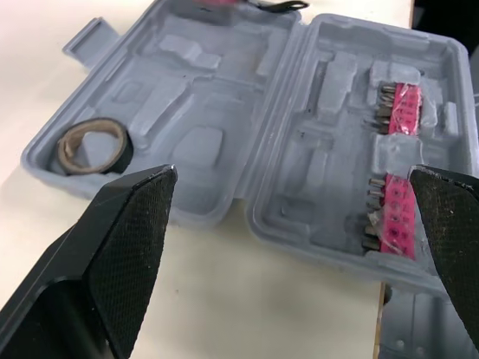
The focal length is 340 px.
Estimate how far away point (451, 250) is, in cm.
8.1
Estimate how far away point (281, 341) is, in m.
0.152
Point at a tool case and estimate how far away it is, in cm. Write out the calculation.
Position in the image: (249, 98)
Endpoints: (87, 67), (448, 169)
Apparent size = √((448 - 87)² + (169 - 67)²) = 375 px
Real size ≈ 24.1 cm
Distance = focal length · real size / apparent size = 340 · 24.1 / 375 = 21.9 cm
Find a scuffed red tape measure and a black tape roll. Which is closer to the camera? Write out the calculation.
Scuffed red tape measure: at (398, 200), depth ≈ 18.0 cm
Black tape roll: at (69, 141), depth ≈ 20.0 cm
Compare the depths: 18.0 < 20.0
Answer: scuffed red tape measure
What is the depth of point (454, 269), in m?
0.079
